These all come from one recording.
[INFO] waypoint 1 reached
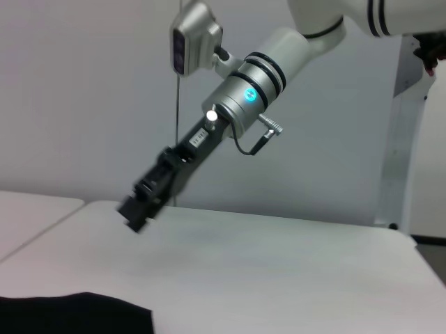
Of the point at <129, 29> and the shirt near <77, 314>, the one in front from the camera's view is the shirt near <77, 314>.
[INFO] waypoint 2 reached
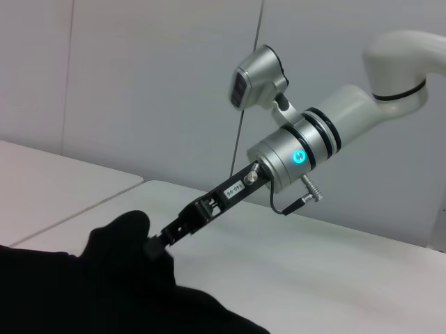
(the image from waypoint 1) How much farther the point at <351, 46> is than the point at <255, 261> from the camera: 14 centimetres.
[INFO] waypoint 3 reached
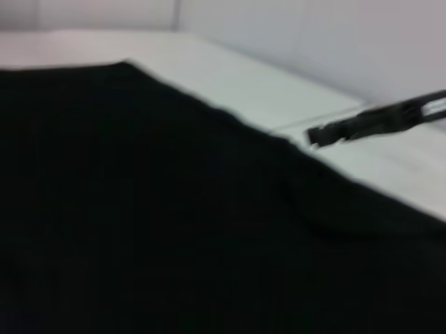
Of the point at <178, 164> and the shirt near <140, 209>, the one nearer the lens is the shirt near <140, 209>.
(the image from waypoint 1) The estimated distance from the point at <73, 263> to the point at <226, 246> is 22 centimetres.
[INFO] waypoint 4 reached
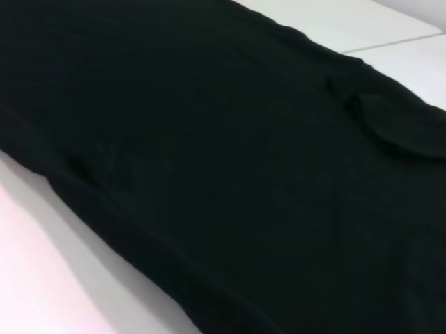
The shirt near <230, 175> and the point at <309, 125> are 13 centimetres apart.
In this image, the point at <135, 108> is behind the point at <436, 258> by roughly 9 centimetres.
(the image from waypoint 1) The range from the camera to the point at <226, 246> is 65 centimetres.
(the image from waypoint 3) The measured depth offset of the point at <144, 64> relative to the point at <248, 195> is 36 centimetres.
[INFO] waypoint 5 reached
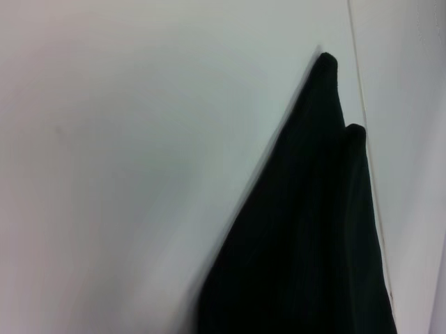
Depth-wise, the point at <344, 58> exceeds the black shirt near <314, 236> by 9 centimetres.
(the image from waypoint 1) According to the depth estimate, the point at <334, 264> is 61 centimetres from the camera.
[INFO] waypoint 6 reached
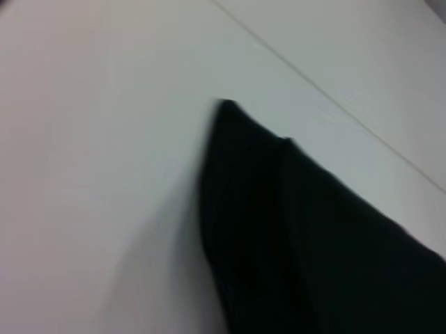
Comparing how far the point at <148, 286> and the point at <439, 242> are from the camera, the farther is the point at <439, 242>.
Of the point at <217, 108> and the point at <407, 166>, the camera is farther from the point at <407, 166>.
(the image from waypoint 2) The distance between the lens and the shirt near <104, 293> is 42 centimetres.
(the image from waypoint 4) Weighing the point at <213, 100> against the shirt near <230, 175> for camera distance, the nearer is the shirt near <230, 175>.
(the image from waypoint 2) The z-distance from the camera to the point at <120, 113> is 88 centimetres.
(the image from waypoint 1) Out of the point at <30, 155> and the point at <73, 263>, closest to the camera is the point at <73, 263>.
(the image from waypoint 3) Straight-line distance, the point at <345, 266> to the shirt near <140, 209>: 20 centimetres.
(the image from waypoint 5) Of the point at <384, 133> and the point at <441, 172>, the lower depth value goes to the point at <384, 133>.
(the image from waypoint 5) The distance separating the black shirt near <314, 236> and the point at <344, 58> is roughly 15 centimetres.
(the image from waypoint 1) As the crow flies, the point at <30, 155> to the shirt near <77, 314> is 51 centimetres.
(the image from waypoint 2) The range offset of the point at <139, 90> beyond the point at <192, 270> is 33 centimetres.
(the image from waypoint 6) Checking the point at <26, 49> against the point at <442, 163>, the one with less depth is the point at <26, 49>.
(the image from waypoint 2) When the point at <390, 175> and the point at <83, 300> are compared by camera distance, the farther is the point at <390, 175>.
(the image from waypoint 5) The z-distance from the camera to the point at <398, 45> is 47 centimetres.
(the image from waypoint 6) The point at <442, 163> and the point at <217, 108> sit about 35 centimetres from each other.
